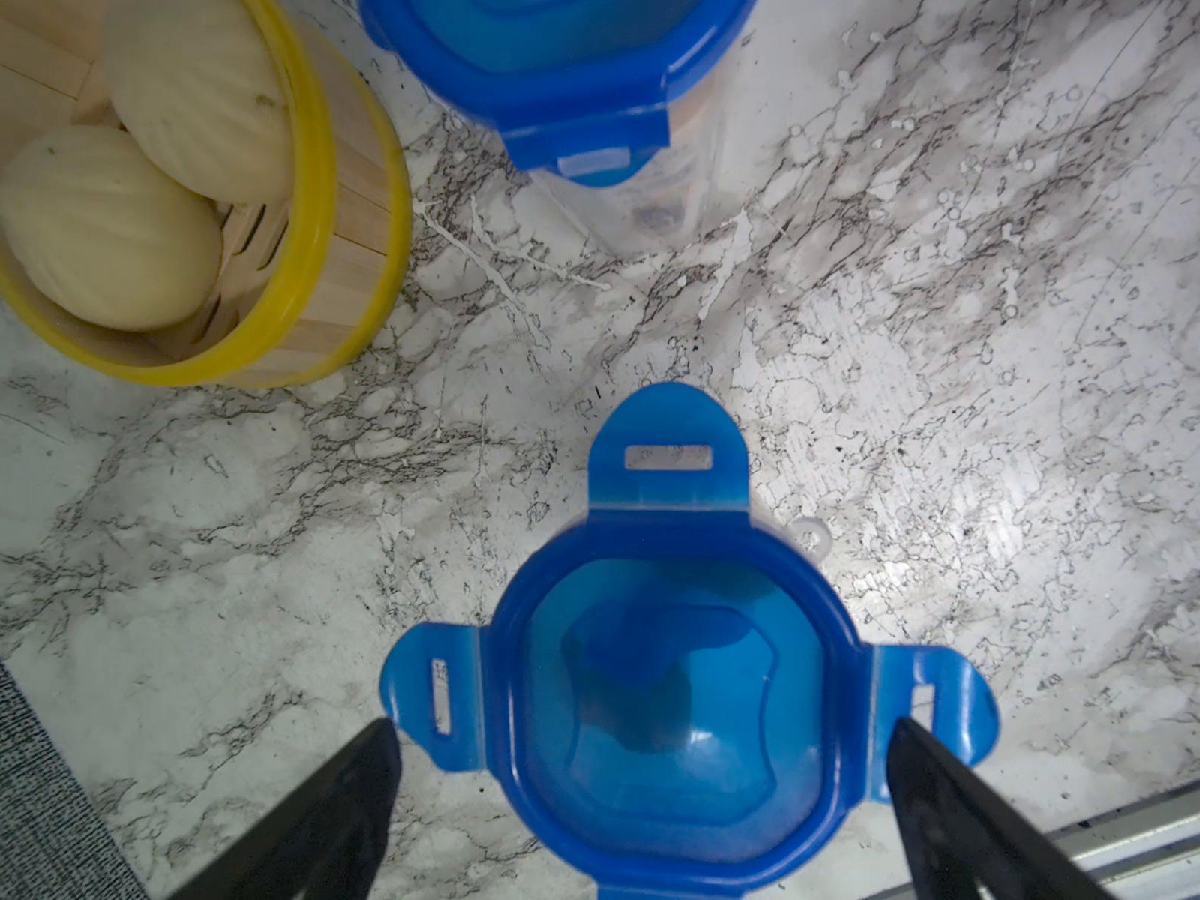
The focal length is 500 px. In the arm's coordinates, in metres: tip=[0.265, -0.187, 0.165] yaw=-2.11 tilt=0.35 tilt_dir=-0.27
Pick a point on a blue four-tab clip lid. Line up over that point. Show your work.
Blue four-tab clip lid: at (673, 663)
Spot straight below the gripper: (633, 724)
Offset right in the image ≈ 0.008 m
Offset up in the image ≈ 0.012 m
Image right, in the arm's axes = (cos(yaw), sin(yaw)) = (cos(-2.11), sin(-2.11)) = (-0.513, -0.858)
Image up, in the arm's axes = (-sin(yaw), cos(yaw)) = (0.858, -0.513)
Move = offset right · image right + offset up · image up = 0.008 · (-0.513, -0.858) + 0.012 · (0.858, -0.513) = (0.006, -0.013) m
Goal = tip + move = (0.265, -0.187) + (0.006, -0.013) = (0.271, -0.200) m
Distance to move = √(0.006² + (-0.013)²) = 0.014 m
Lined up to begin with (within 0.02 m)? 0.014 < 0.02, so yes
